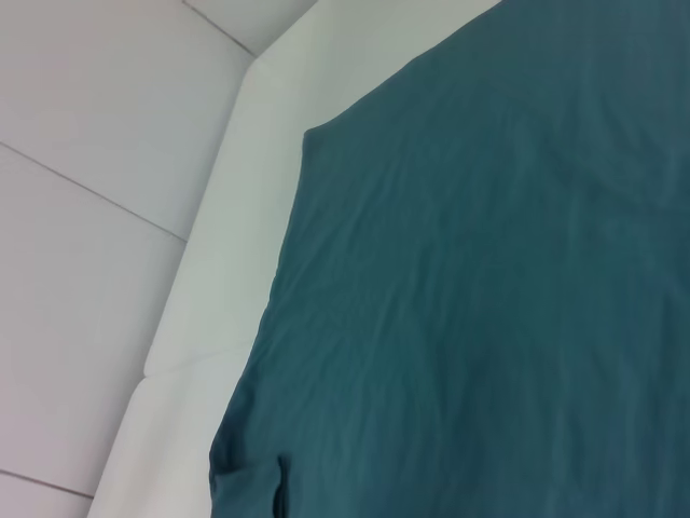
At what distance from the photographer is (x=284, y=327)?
626mm

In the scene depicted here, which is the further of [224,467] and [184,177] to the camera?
[184,177]

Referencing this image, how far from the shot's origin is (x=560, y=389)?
35.4cm

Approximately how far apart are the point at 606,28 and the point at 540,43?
6.2cm

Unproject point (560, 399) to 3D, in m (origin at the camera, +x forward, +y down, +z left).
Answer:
(0.351, 0.074, -0.111)

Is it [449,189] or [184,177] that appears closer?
[449,189]

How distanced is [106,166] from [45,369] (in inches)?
12.09

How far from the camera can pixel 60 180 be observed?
0.92 m

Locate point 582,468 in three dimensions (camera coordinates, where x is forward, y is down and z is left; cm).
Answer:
(32.3, 10.2, -11.3)

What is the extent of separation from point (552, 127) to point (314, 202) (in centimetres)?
30.6

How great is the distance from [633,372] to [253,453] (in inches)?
13.44

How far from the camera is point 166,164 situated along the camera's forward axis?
1.03 metres

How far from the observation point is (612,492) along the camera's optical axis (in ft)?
1.00

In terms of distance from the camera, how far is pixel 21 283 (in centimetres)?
84.1

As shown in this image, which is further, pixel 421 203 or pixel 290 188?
pixel 290 188

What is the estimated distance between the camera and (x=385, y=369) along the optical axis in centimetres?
47.7

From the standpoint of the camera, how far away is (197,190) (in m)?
1.05
